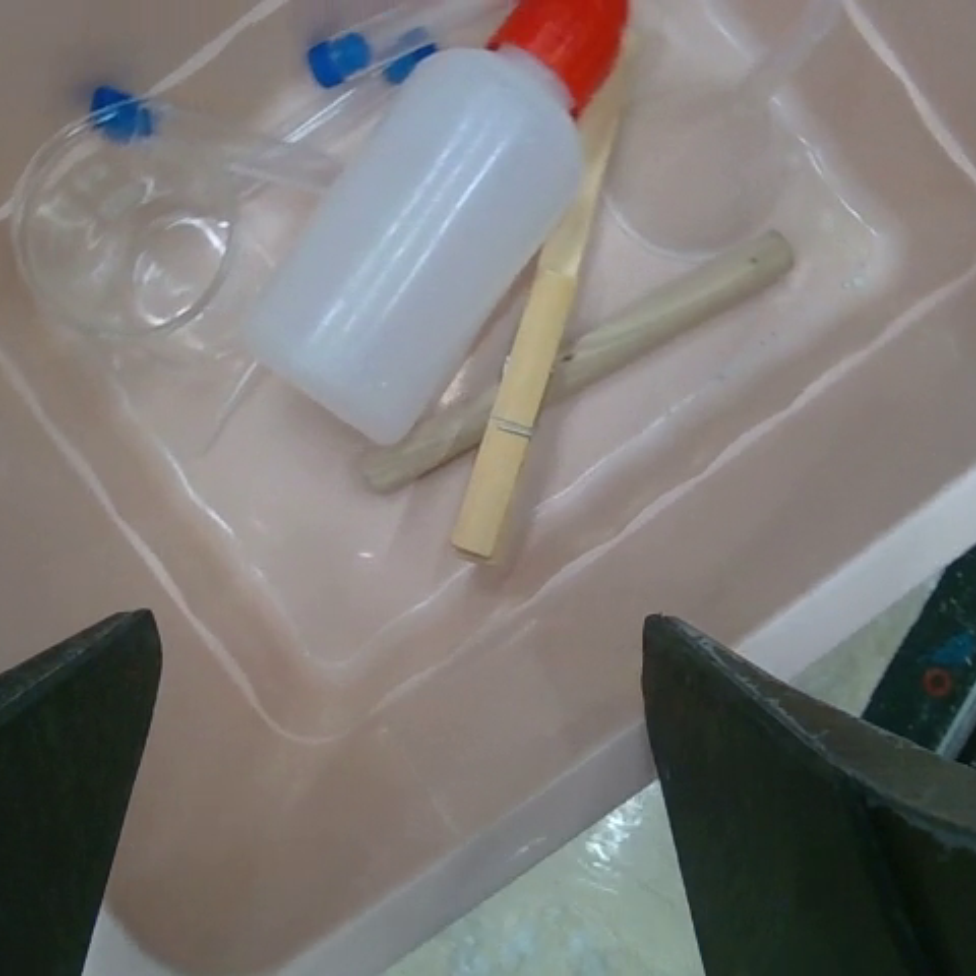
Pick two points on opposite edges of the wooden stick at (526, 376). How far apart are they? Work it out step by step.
Physical size ≈ 16.8 cm
Opposite edges: (470, 557), (627, 52)
Size in pixels = √((627 − 470)² + (557 − 52)²) = 529 px
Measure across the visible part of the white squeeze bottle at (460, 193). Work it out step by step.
Physical size ≈ 5.5 cm
Opposite edges: (372, 134), (537, 246)
Size in pixels = √((537 − 372)² + (246 − 134)²) = 199 px
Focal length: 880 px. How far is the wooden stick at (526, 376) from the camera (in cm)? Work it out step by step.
Distance = focal length × physical size / size in pixels = 880 × 16.8 / 529 = 27.9 cm
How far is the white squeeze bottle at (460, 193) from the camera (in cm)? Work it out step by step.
Distance = focal length × physical size / size in pixels = 880 × 5.5 / 199 = 24.3 cm
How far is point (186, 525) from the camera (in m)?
0.28
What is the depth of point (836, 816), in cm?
7.8
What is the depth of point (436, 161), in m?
0.24
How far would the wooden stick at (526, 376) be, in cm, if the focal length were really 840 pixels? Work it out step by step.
Distance = focal length × physical size / size in pixels = 840 × 16.8 / 529 = 26.7 cm
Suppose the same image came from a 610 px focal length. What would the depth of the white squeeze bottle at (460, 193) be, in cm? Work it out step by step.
Distance = focal length × physical size / size in pixels = 610 × 5.5 / 199 = 16.9 cm
